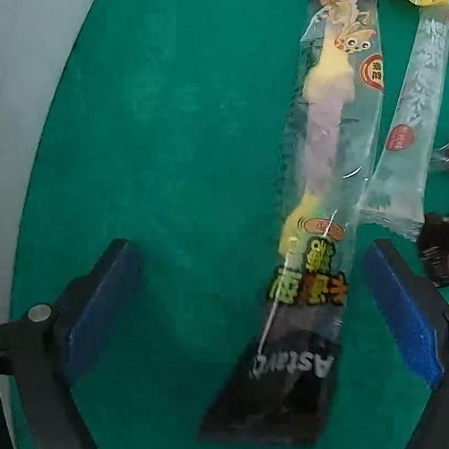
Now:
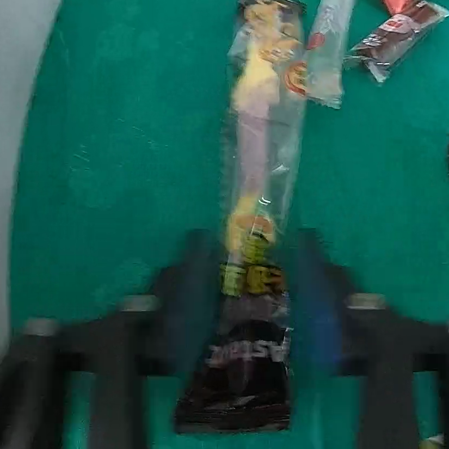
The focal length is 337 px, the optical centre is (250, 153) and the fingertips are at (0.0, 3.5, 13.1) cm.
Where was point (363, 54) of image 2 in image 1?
out of view
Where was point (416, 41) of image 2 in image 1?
out of view
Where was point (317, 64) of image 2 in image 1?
[400, 168]
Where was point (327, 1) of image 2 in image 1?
[416, 72]
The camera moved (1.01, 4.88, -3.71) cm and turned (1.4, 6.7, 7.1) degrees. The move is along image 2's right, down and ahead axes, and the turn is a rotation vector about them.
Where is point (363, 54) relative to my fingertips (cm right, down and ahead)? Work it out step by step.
Same point in image 1: out of view, so can't triangulate
Depth ≈ 17.1 cm
Right of the camera ≈ 6.1 cm
Down from the camera ≈ -5.4 cm
From the fingertips = (right, down, depth) - fingertips = (6.1, -5.4, 17.1) - (0.0, 3.5, 13.1) = (6.1, -8.9, 4.0) cm
Between the fingers? no
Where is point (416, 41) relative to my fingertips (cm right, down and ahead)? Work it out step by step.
Same point in image 1: out of view, so can't triangulate
Depth ≈ 19.0 cm
Right of the camera ≈ 10.7 cm
Down from the camera ≈ -7.2 cm
From the fingertips = (right, down, depth) - fingertips = (10.7, -7.2, 19.0) - (0.0, 3.5, 13.1) = (10.7, -10.7, 5.9) cm
Between the fingers? no
